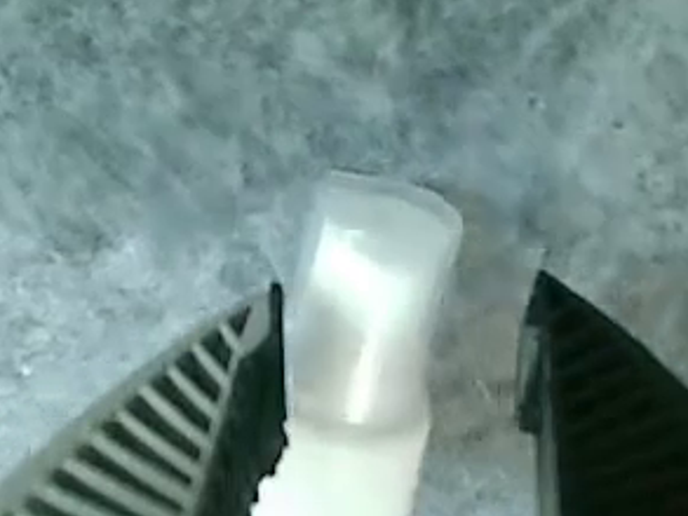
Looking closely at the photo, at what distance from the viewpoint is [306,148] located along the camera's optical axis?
0.126m

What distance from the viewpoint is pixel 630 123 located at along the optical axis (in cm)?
12.9

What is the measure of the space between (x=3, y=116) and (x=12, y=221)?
13 mm

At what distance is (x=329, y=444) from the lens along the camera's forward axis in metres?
0.130

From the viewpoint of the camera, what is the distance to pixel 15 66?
0.118 metres

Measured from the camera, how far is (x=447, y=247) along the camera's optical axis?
0.133m

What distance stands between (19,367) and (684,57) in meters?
0.090

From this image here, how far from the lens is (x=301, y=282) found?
133mm

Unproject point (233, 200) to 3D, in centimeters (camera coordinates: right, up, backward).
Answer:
(-1.3, 0.7, -12.8)

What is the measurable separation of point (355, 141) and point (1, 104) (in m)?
0.040

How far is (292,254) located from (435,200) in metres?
0.019

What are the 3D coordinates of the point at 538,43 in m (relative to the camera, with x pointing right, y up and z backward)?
(0.023, 0.025, -0.123)

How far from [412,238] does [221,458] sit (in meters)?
0.039

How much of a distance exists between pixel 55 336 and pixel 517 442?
0.211ft

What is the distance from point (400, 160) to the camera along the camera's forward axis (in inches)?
5.06

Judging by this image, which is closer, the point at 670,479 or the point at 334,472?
the point at 670,479

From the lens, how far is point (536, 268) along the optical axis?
0.137 m

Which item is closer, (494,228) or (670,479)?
(670,479)

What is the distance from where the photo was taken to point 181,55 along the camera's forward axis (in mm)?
120

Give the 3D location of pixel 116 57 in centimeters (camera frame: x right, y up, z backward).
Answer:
(-2.5, 2.2, -11.9)
